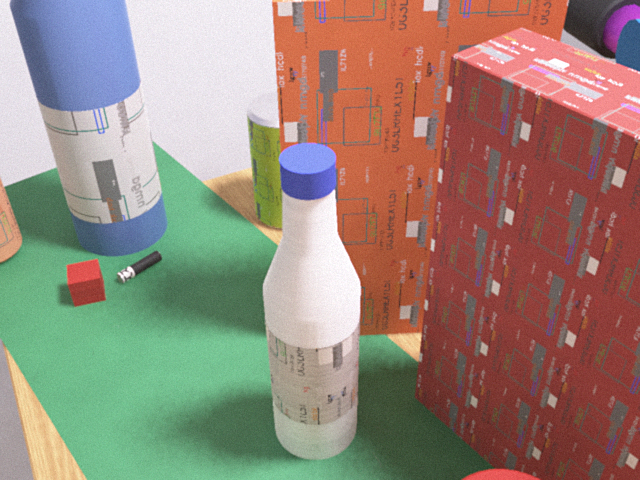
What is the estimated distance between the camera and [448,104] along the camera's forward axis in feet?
1.260

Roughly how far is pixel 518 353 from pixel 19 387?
1.249ft

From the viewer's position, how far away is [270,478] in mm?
491

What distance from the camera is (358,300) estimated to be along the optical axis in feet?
1.421

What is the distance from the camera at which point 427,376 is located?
1.689ft

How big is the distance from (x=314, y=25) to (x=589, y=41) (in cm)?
44.3

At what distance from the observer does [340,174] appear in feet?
1.610

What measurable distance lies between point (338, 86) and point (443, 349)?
189 mm

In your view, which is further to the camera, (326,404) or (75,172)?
(75,172)

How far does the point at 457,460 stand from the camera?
49.9cm

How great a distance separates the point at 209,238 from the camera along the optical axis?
2.288 feet

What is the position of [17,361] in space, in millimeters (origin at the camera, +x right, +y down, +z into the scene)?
(-245, 98, 577)

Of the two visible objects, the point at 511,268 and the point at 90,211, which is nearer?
the point at 511,268

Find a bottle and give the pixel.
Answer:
(312,312)

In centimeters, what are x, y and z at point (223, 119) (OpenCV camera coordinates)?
(-15.2, -19.0, 112.4)

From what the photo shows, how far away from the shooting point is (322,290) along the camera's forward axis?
1.343 ft

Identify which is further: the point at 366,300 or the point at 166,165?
the point at 166,165

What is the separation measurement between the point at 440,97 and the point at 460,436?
240 mm
